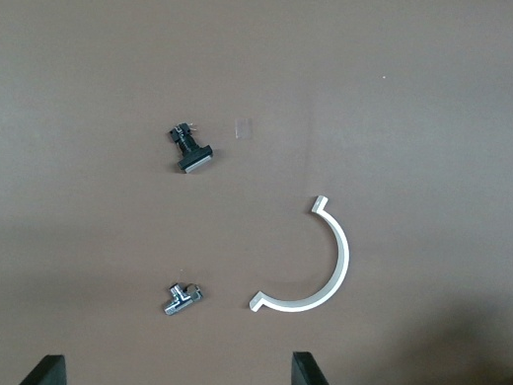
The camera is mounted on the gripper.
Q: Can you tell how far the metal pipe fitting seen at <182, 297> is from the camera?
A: 55.1 cm
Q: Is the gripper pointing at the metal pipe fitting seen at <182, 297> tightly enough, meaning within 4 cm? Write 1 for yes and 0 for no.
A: 0
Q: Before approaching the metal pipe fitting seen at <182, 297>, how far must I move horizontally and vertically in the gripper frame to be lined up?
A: 2.4 cm to the left and 8.7 cm down
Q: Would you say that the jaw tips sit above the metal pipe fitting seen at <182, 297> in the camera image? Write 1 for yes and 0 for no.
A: 0
